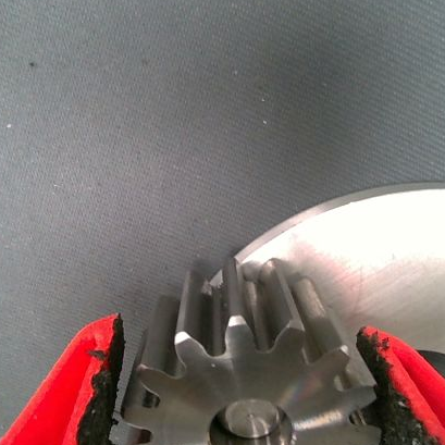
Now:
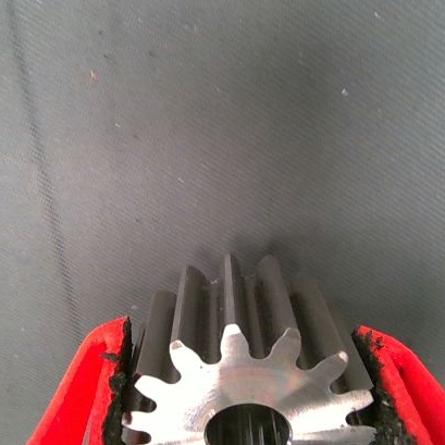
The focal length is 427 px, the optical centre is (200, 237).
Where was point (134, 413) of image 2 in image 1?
moved
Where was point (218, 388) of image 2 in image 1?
moved
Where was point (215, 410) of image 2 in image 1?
moved
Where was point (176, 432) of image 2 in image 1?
moved
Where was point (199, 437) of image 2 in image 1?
moved
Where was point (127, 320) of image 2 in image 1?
on the gripper
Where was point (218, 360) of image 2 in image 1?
moved
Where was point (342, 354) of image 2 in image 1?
on the gripper
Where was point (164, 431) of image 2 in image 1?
moved
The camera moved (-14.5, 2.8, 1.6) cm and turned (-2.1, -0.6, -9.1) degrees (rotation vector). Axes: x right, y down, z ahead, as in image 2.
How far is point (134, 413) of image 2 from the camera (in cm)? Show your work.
Match in image 1: it moved, so can't triangulate
Depth ≈ 7.6 cm
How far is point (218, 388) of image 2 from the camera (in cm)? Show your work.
Match in image 1: it moved, so can't triangulate
Depth ≈ 7.4 cm
